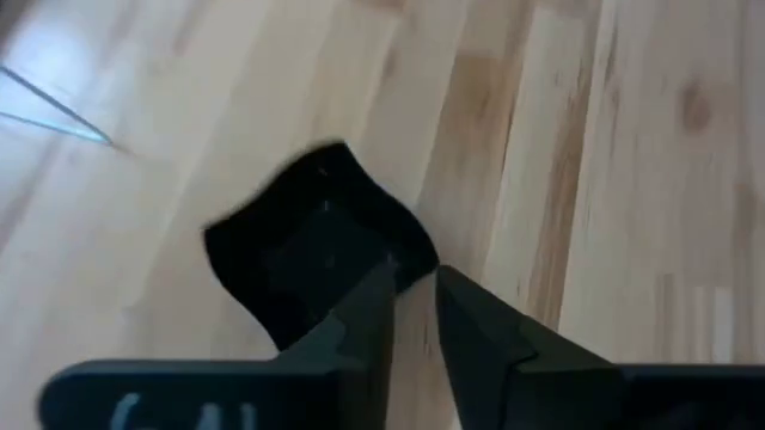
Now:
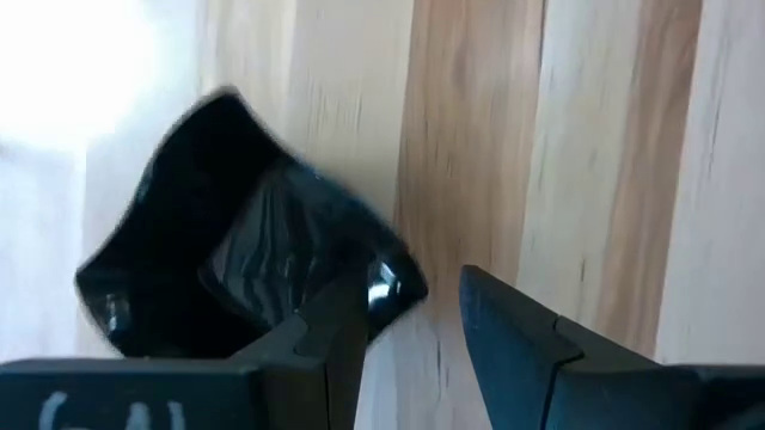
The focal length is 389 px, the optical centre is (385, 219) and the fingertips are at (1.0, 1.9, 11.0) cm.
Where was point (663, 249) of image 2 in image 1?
[562, 283]
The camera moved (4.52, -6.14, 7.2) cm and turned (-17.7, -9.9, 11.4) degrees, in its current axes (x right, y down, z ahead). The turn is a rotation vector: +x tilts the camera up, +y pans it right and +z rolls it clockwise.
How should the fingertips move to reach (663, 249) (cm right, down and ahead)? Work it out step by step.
Match in image 1: (562, 283)
Lens distortion: small
Without the rotation = (562, 283) rotated by (17.7, 9.9, -11.4) degrees = (652, 115)
Shift in y = 115 - 249 = -134 px
Pixels from centre = 115 - 219 = -104 px
Depth = (focal length * move down - pixels from centre * move ahead) / shift = (389 * (-6.14) - (-104) * 7.2) / (-134) = (-2388.46 - (-748.8)) / (-134) = -1639.66 / (-134) = 12.2 cm
Right of the camera: about 8.9 cm
Down from the camera: about 1.0 cm
From the fingertips = (right, down, depth) - fingertips = (8.9, 1.0, 12.2) - (1.0, 1.9, 11.0) = (7.9, -0.9, 1.2) cm
Between the fingers? no
